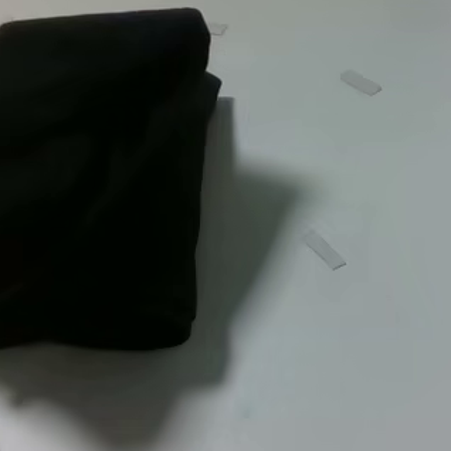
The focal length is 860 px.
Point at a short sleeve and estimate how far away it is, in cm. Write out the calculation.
Position in the image: (56, 172)
Opposite edges: (29, 20), (32, 342)
Apparent size = sqrt((32 - 29)^2 + (342 - 20)^2) = 322 px
Real size ≈ 17.3 cm
Distance = focal length * real size / apparent size = 860 * 17.3 / 322 = 46.2 cm
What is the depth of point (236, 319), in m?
0.47
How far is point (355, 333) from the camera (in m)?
0.46
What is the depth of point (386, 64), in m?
0.61
